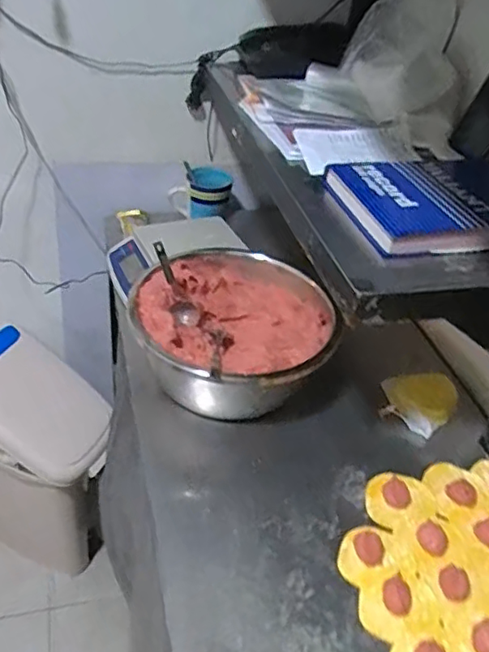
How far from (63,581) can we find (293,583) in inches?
37.98

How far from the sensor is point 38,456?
1171 millimetres

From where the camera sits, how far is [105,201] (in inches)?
45.82

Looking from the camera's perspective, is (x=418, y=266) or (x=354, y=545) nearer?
(x=418, y=266)

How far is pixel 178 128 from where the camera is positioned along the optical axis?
4.013 ft

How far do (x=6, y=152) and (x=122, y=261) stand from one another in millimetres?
339

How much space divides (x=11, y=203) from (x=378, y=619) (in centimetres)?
99.3

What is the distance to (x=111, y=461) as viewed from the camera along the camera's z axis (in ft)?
3.88

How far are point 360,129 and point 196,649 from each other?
2.203 feet

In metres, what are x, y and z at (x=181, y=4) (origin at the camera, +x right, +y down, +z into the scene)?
(-0.133, -0.673, 1.256)

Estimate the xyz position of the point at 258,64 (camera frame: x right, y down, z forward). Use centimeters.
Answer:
(2.5, -47.8, 110.0)

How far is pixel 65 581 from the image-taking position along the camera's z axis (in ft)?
4.60

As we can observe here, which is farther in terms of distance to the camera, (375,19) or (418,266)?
(375,19)

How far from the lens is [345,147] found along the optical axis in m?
0.81

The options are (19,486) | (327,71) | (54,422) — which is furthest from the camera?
(19,486)

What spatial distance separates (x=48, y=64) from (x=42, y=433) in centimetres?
70.2

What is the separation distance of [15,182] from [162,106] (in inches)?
12.80

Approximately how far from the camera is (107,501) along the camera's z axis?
115.7 centimetres

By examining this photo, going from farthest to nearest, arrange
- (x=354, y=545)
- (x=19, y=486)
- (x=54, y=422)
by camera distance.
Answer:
(x=19, y=486) > (x=54, y=422) > (x=354, y=545)

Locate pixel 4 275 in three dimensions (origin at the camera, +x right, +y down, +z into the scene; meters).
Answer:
(-0.538, -0.113, 1.332)

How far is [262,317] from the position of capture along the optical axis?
2.910 ft

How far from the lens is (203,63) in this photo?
43.09 inches

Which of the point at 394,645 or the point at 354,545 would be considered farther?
the point at 354,545
